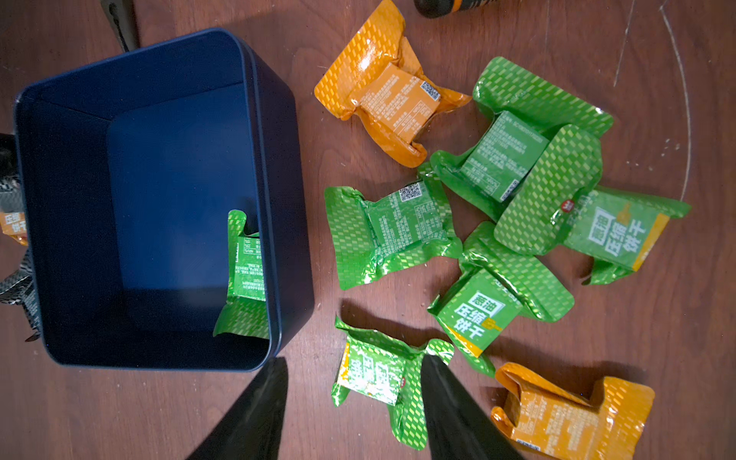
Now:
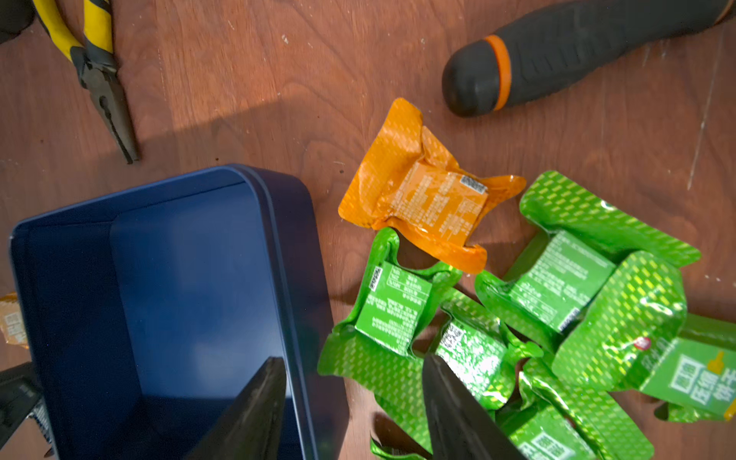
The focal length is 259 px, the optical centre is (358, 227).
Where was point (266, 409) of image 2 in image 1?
on the gripper
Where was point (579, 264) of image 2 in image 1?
[519, 140]
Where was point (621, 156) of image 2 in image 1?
[563, 60]
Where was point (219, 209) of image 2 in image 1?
[211, 110]
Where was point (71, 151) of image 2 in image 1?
[78, 57]
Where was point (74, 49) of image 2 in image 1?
out of view
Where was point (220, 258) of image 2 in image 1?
[208, 156]
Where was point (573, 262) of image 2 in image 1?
[514, 138]
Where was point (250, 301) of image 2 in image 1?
[233, 195]
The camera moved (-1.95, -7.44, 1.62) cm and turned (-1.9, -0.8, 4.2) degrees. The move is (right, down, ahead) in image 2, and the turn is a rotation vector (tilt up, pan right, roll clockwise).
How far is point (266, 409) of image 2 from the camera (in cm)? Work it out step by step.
Match in image 1: it moves with the camera, so can't triangulate
Estimated depth ≈ 7.2 cm
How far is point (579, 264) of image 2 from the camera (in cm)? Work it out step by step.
Match in image 1: (519, 140)
Lens distortion: small
With the camera's turn undone = (519, 140) rotated by (1.9, 0.8, -4.2) degrees = (519, 118)
Parallax in y = 118 - 264 = -146 px
Pixels from centre = 118 - 227 = -109 px
Depth = (focal length × move down - pixels from centre × move ahead) / parallax = (259 × (-7.44) - (-109) × 1.62) / (-146) = (-1926.96 - (-176.58)) / (-146) = -1750.38 / (-146) = 12.0 cm
